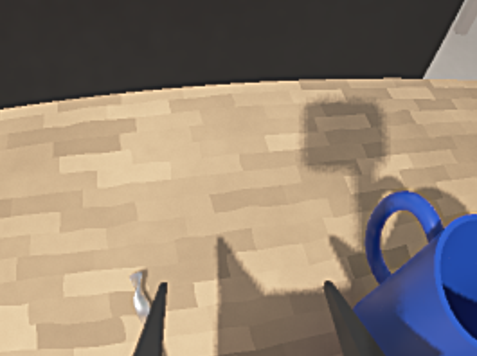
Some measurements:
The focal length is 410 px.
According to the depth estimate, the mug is 188 mm from the camera.
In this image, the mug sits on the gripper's right.
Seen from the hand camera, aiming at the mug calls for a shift down.
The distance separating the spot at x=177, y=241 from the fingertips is 101 mm.
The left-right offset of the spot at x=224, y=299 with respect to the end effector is 4 mm left.
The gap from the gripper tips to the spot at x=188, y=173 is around 136 mm.
